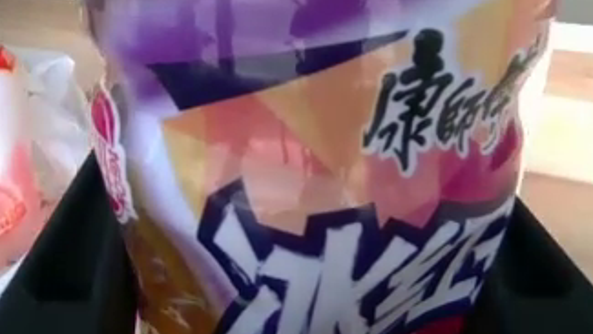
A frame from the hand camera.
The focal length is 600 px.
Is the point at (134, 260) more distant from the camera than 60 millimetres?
Yes.
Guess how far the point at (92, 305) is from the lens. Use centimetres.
7.9 centimetres.
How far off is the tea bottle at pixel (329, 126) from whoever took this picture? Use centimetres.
6.6 centimetres.
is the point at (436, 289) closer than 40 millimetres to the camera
No.
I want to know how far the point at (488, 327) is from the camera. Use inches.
3.4 inches.
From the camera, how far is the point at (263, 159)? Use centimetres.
6.7 centimetres.
